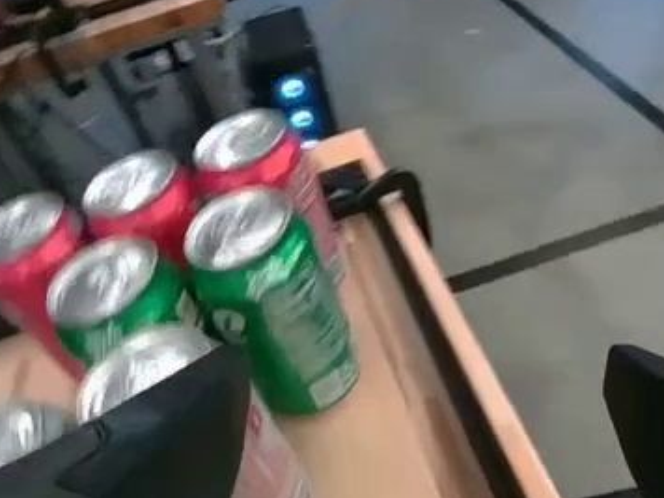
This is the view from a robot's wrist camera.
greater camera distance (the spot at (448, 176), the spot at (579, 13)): The spot at (579, 13)
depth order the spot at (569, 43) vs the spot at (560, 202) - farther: The spot at (569, 43)
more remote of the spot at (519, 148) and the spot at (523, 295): The spot at (519, 148)
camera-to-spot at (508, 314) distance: 1.63 metres
